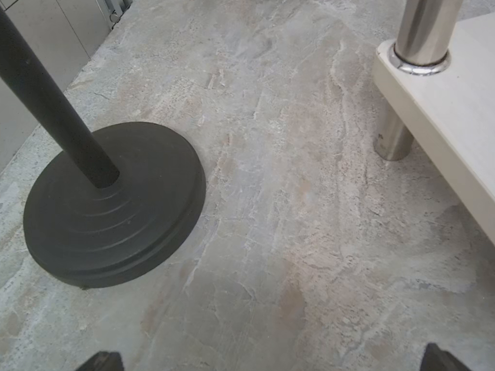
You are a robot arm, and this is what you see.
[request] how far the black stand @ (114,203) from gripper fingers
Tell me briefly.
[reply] Right now, the black stand @ (114,203) is 13.8 cm from the gripper tips.
